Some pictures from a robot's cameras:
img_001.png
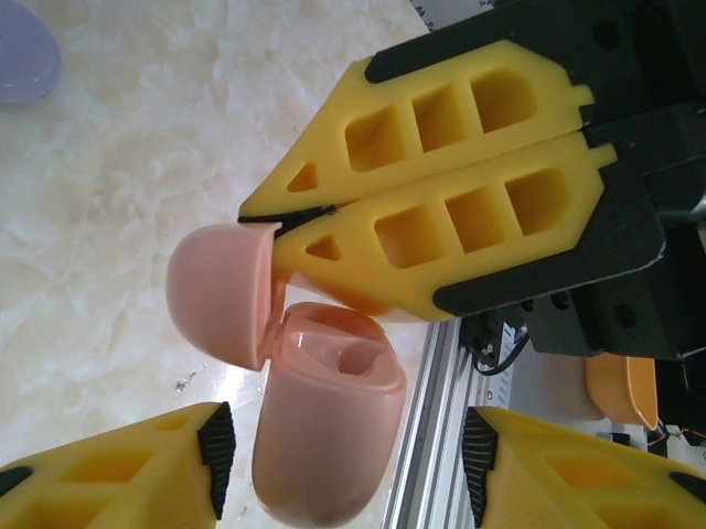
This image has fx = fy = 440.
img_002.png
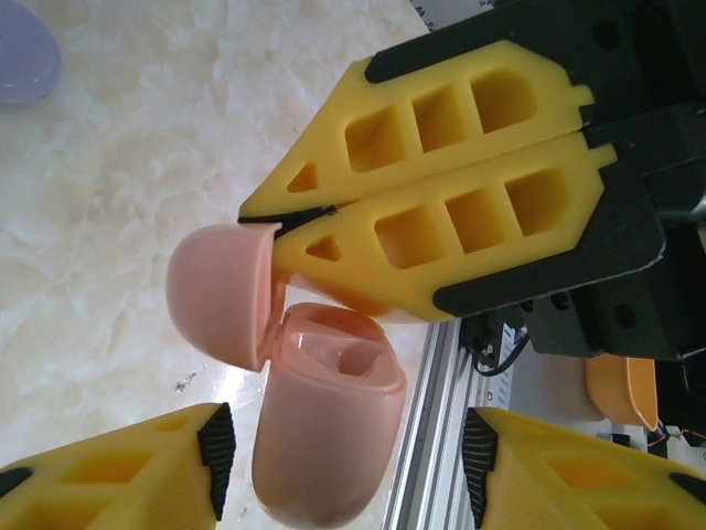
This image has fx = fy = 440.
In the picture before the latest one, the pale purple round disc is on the left.
